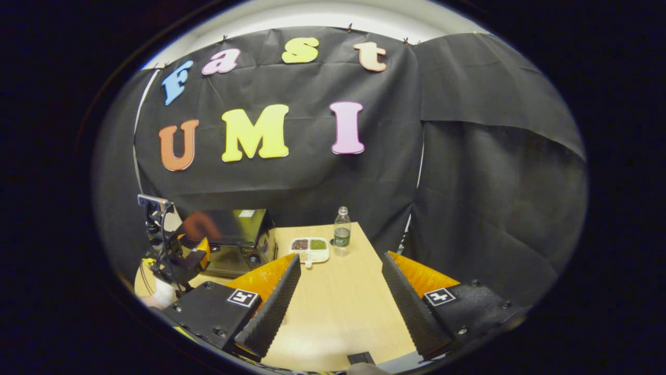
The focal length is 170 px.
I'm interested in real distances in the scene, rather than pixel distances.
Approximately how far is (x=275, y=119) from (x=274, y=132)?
7.8cm

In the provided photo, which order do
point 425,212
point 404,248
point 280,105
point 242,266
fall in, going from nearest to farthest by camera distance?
point 242,266 → point 280,105 → point 425,212 → point 404,248

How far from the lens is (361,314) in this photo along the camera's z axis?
33.6 cm

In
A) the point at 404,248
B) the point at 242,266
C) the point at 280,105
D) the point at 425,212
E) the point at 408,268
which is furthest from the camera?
the point at 404,248

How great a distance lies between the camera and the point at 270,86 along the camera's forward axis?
641mm

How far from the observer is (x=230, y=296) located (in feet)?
0.20

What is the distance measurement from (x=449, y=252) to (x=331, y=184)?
716mm

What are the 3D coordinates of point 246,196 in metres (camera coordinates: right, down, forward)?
(-0.460, 0.029, 0.791)

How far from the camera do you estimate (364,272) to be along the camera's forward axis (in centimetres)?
50.0

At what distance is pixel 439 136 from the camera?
0.68 m

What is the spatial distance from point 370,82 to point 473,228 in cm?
92.5

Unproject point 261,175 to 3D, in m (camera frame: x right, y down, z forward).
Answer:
(-0.368, -0.090, 0.780)

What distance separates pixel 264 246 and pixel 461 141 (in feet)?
2.87

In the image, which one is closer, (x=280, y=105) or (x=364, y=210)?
(x=280, y=105)

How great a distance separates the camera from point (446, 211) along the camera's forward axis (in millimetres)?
671

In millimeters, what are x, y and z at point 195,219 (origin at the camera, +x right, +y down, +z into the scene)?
(-524, 118, 458)

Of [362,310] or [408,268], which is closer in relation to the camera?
[408,268]

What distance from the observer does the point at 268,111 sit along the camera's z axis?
689 millimetres

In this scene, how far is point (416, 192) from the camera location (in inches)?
36.36

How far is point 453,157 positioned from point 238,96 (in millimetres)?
1100

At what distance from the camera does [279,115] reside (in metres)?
0.71

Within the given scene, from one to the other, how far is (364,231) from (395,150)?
559mm

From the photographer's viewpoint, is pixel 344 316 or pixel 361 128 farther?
pixel 361 128
